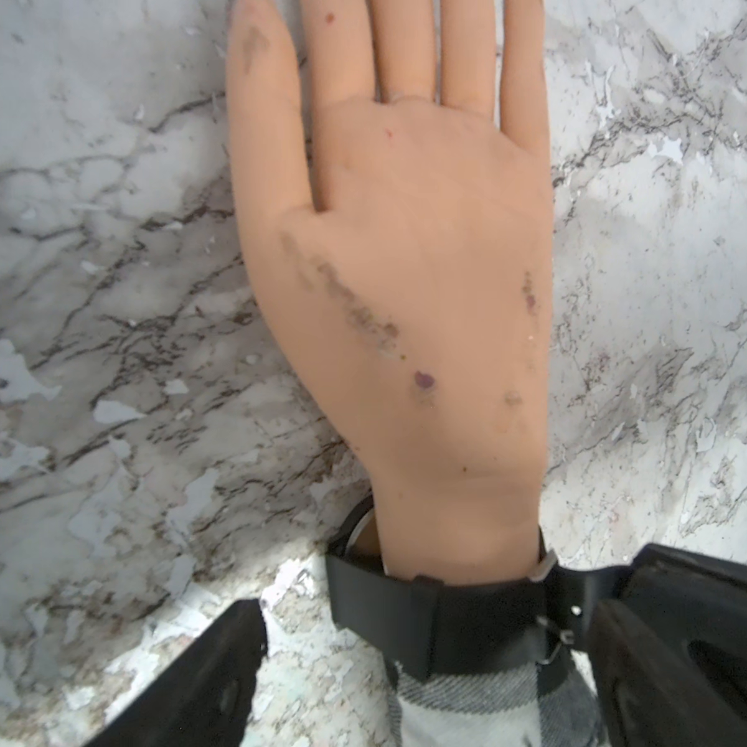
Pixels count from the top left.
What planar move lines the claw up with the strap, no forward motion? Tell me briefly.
You'd go 5 millimeters right and 11 millimeters down.

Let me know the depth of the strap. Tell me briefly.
About 104 millimeters from the camera.

